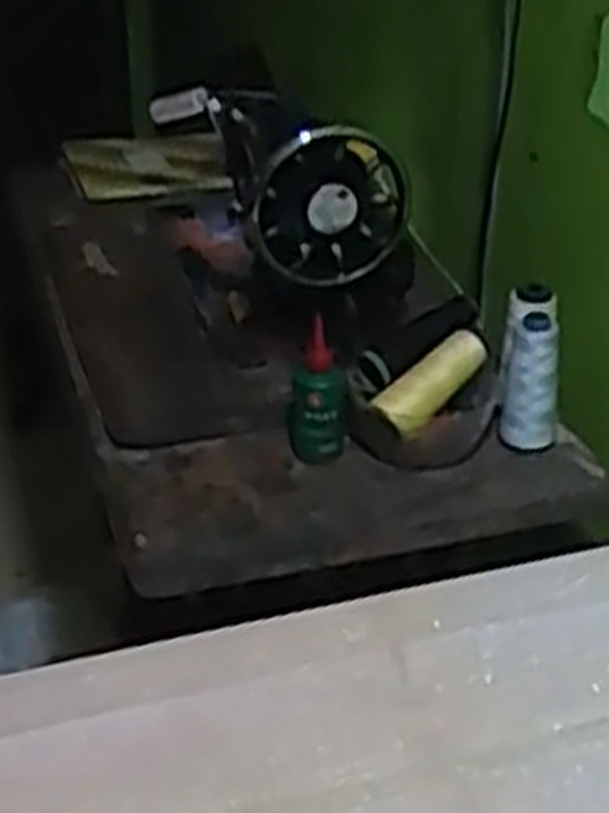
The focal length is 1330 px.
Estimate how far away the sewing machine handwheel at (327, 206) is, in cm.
109.2
